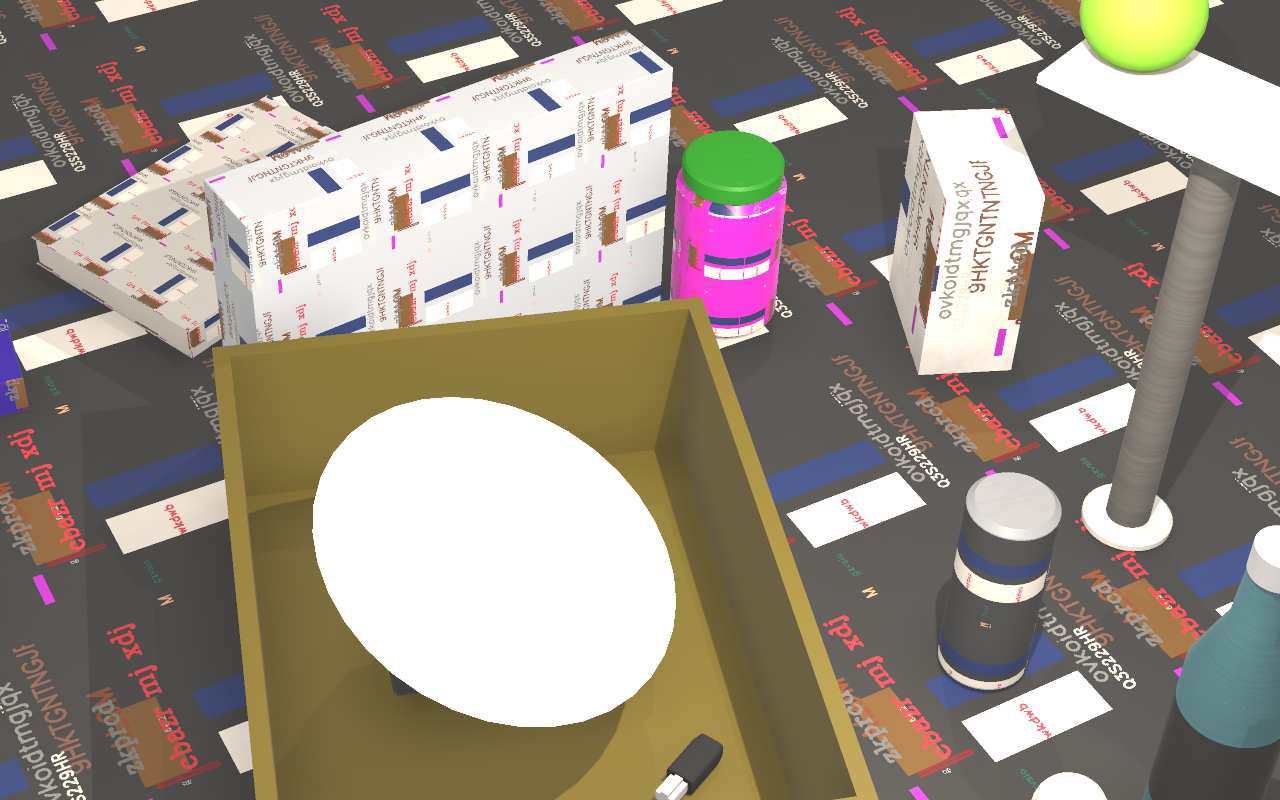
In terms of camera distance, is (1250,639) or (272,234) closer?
(1250,639)

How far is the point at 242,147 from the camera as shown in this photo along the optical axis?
1638 millimetres

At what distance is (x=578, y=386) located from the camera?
4.571 ft

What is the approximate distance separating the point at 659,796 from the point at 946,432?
0.368 m

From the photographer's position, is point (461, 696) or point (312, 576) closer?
point (461, 696)

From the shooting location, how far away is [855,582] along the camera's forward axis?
1367mm

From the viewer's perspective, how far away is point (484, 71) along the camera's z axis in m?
1.766

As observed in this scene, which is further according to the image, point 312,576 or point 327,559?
point 312,576

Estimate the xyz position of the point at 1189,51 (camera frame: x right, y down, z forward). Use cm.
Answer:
(29.9, -19.0, 120.8)

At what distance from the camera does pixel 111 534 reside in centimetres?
137.4

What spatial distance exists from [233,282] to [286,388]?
7.1cm

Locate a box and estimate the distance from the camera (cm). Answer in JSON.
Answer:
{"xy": [965, 240], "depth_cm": 143.6}

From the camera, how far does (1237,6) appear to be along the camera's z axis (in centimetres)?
188.0

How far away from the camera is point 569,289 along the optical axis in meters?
1.488

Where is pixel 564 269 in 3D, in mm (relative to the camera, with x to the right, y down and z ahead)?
(-50, -87, 1473)

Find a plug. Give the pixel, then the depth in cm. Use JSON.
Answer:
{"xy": [690, 768], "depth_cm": 123.4}

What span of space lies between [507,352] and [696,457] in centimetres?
13.8

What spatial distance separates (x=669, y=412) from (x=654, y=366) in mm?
43

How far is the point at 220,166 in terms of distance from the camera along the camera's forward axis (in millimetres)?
1620
